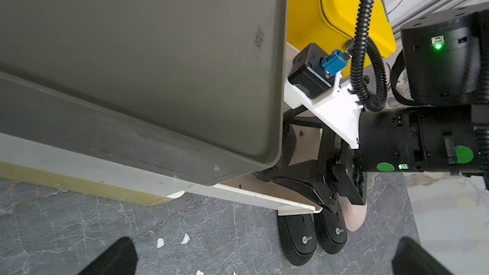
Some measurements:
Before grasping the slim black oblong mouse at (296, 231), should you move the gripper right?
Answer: yes
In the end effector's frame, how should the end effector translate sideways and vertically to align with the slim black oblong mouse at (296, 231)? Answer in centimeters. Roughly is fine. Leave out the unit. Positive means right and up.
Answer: [5, -25]
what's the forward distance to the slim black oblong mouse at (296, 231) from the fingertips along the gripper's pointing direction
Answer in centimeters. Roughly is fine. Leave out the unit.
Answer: 21
